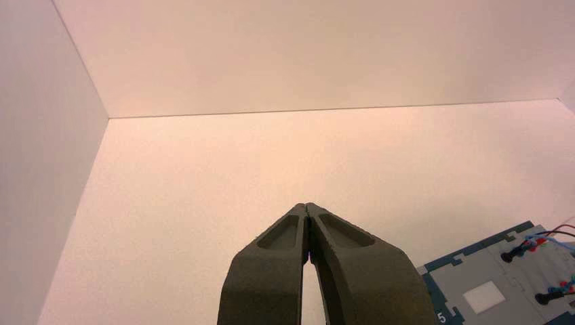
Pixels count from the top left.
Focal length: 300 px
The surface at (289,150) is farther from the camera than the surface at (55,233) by 169 mm.
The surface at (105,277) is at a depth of 418 mm.
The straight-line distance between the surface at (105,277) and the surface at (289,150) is 372 mm.
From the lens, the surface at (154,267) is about 434 mm away.
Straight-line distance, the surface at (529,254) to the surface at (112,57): 724 mm.
